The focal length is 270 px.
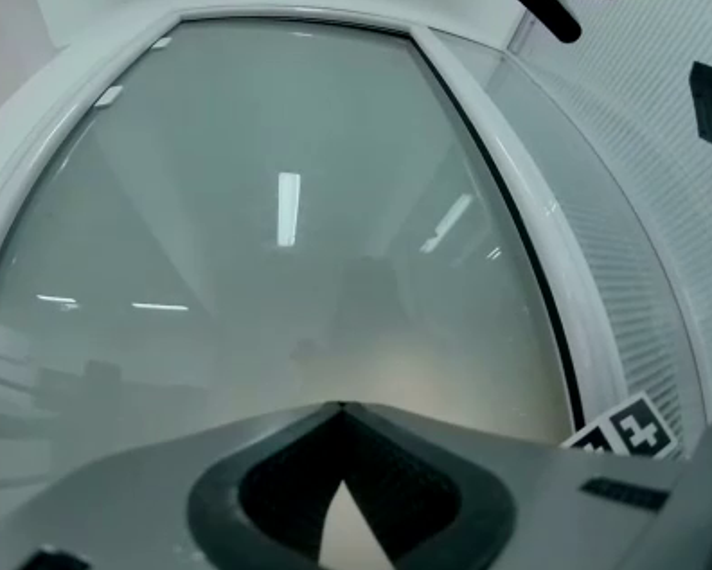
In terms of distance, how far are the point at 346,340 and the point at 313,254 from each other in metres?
0.120

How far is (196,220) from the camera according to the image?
1.081 feet

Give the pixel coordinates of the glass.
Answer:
(275, 259)

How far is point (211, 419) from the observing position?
24.9cm

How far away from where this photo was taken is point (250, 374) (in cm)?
27.9

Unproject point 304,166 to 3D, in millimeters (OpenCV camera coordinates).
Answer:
(-84, -194, 414)

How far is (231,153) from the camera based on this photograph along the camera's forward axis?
1.284 ft

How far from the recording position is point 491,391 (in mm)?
323

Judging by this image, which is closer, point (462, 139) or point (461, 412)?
point (461, 412)

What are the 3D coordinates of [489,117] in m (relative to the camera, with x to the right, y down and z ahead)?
(0.304, -0.373, 0.512)

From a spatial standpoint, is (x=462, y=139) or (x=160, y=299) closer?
(x=160, y=299)

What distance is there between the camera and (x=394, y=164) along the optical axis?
45.4 cm

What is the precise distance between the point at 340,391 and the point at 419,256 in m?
0.214

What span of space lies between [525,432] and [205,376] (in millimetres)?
403

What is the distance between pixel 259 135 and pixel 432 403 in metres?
0.498

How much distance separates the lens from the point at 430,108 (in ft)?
1.857

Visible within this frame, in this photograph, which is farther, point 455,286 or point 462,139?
point 462,139

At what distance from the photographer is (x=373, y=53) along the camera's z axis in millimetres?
666
